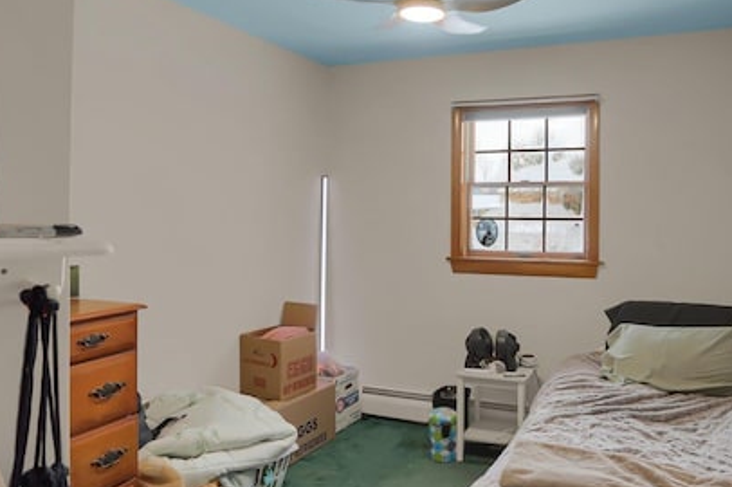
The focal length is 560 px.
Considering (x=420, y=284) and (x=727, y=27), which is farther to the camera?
(x=420, y=284)

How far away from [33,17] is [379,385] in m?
3.63

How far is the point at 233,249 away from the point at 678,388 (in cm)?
271

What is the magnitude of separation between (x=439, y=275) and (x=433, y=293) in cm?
14

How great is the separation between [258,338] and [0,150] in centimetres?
274

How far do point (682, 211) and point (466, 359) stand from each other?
1.71m

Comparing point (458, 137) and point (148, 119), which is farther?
point (458, 137)

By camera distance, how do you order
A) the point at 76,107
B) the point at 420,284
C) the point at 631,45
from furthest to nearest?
the point at 420,284 > the point at 631,45 > the point at 76,107

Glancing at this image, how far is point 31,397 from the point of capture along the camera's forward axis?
1.10 meters

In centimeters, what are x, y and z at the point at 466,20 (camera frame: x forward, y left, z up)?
(301, -56, 123)

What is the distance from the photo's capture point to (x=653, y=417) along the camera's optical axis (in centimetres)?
237

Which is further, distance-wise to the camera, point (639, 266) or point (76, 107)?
point (639, 266)

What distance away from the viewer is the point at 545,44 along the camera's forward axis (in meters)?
3.63

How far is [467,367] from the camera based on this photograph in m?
3.63

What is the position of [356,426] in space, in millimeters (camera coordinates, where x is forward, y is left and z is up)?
(4132, 41, -1299)

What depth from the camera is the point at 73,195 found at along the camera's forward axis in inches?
110

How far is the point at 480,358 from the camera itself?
3.58 metres

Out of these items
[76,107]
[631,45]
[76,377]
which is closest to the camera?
[76,377]

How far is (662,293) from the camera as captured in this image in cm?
336

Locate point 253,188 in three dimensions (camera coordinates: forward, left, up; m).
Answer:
(3.88, 0.72, 0.37)

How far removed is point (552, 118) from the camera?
3732 mm

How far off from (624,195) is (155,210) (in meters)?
2.81

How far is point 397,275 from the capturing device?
4264 mm
